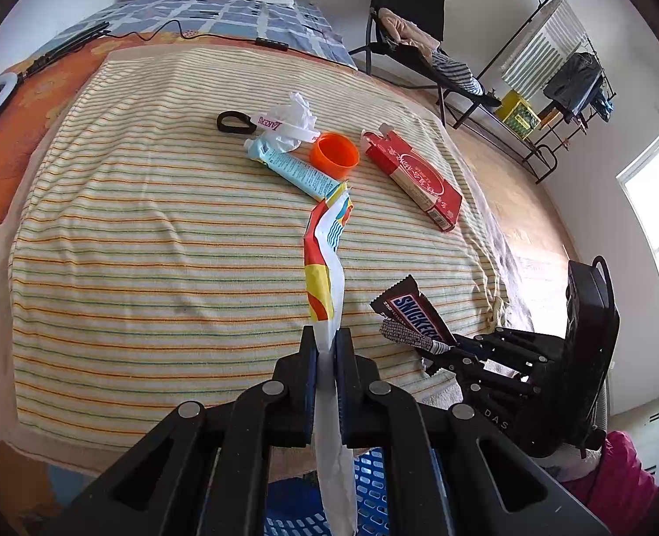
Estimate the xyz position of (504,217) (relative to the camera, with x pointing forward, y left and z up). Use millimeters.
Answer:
(1231, -948, 272)

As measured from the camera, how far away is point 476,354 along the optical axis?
0.187 metres

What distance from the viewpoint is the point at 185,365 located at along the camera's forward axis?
14.3 cm

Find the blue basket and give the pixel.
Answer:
(368, 494)

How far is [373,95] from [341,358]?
1.507ft

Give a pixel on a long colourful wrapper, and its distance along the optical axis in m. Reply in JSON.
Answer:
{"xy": [328, 271], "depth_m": 0.114}

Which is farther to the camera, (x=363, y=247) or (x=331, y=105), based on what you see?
(x=331, y=105)

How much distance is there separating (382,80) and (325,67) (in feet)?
4.591

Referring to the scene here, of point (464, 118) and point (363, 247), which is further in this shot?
point (464, 118)

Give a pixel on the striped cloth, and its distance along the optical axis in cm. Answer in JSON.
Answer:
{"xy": [148, 253], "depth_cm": 15.7}

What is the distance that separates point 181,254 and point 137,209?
0.056m

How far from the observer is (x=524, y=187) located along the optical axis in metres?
1.745

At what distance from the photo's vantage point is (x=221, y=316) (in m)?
0.165

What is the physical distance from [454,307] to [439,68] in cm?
106.5

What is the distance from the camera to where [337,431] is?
98 mm

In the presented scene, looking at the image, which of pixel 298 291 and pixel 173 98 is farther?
pixel 173 98

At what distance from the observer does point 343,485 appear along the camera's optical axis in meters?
0.093

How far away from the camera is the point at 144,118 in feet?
0.634

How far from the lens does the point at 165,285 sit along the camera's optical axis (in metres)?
0.153

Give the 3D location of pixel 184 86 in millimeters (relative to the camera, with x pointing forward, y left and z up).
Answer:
(229, 168, 211)
